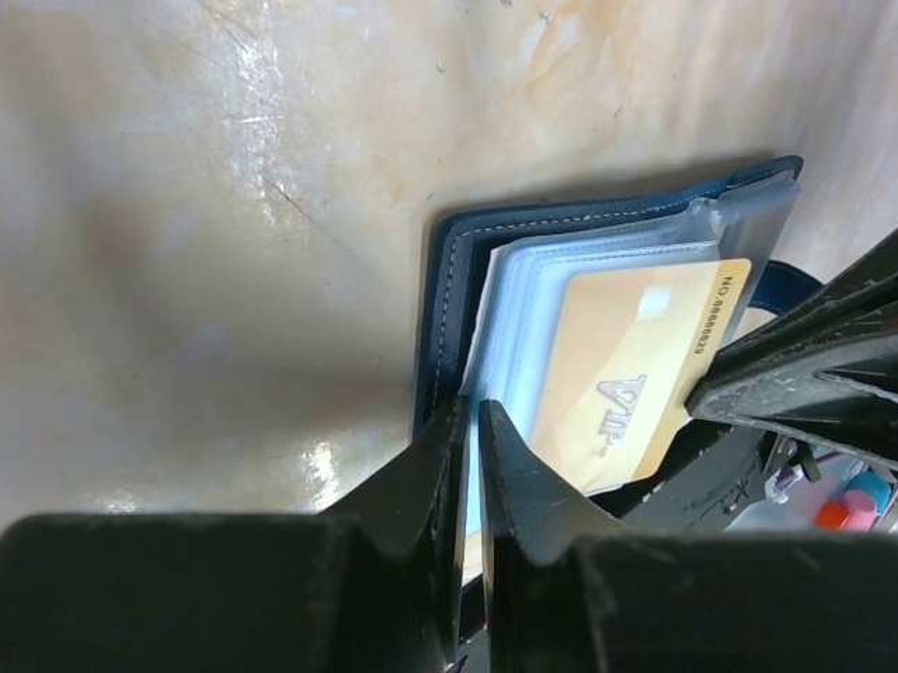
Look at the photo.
**Question:** As pictured, are the gripper fingers to the right or the left of the yellow credit card at 620,365? Format: JSON
**Answer:** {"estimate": "left"}

**Question:** Moving the open blue card holder at 449,281 horizontally to reach the yellow credit card at 620,365: right or left? Format: JSON
**Answer:** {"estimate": "right"}

